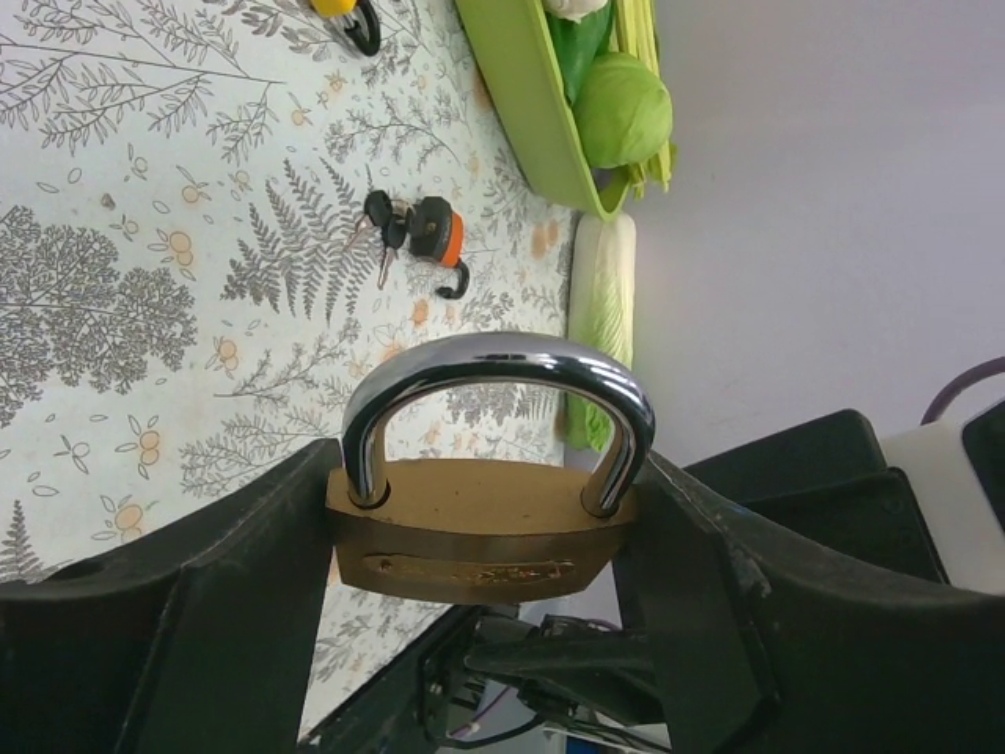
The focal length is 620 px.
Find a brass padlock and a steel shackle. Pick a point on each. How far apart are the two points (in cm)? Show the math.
Brass padlock: at (437, 530), depth: about 12.9 cm
Steel shackle: at (482, 357), depth: about 9.1 cm
Difference across the image: about 3.6 cm
Depth difference = 12.9 - 9.1 = 3.8 cm
Straight-line distance = sqrt(difference across the image^2 + depth difference^2) = sqrt(3.6^2 + 3.8^2) = 5.2 cm
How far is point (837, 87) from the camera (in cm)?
64.2
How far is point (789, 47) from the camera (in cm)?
65.5
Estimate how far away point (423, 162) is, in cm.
46.1
